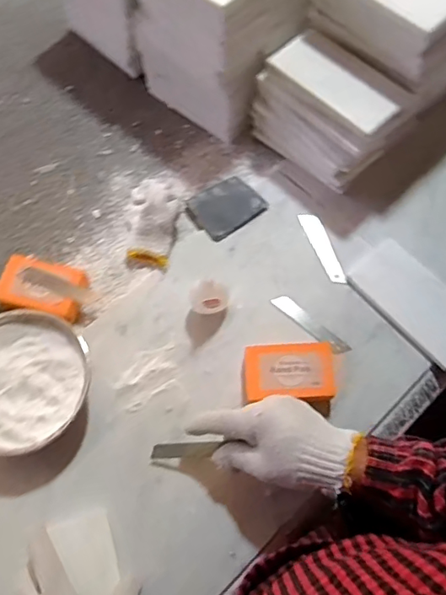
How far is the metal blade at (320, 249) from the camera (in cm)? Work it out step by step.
Edge pixels: (306, 213), (343, 284)
True size ~ 9.6 cm
Size in pixels = sqrt((343 - 306)**2 + (284 - 213)**2) = 80 px
Focal length ~ 510 px
Distance = focal length * true size / size in pixels = 510 * 9.6 / 80 = 61.2 cm
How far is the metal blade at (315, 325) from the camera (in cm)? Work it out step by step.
Edge pixels: (276, 297), (345, 352)
True size ~ 10.1 cm
Size in pixels = sqrt((345 - 276)**2 + (352 - 297)**2) = 88 px
Distance = focal length * true size / size in pixels = 510 * 10.1 / 88 = 58.5 cm
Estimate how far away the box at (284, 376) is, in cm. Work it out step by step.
Edge pixels: (242, 374), (334, 370)
True size ~ 9.9 cm
Size in pixels = sqrt((334 - 242)**2 + (374 - 370)**2) = 92 px
Distance = focal length * true size / size in pixels = 510 * 9.9 / 92 = 54.9 cm
